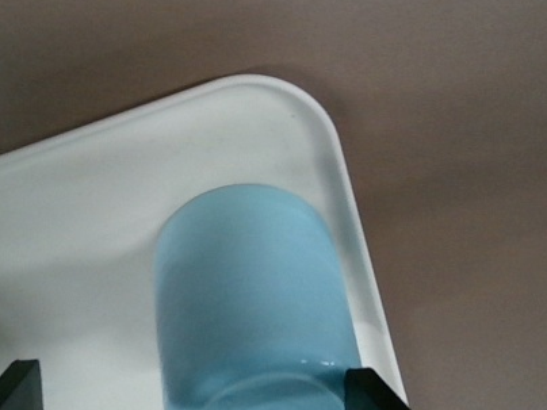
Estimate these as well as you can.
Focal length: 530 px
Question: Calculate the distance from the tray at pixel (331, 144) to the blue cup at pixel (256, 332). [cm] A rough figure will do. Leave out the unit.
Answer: 8

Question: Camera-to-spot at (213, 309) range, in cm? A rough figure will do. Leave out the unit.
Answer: 15

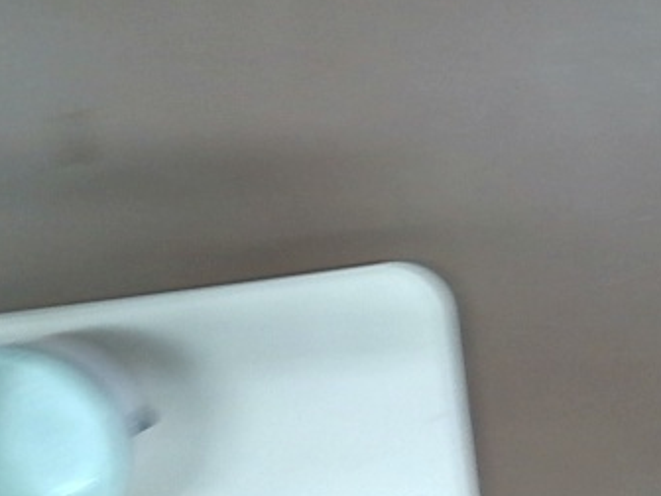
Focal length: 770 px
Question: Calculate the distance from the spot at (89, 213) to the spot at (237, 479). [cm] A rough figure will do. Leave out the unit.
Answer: 18

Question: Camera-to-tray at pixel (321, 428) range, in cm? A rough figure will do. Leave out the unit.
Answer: 47

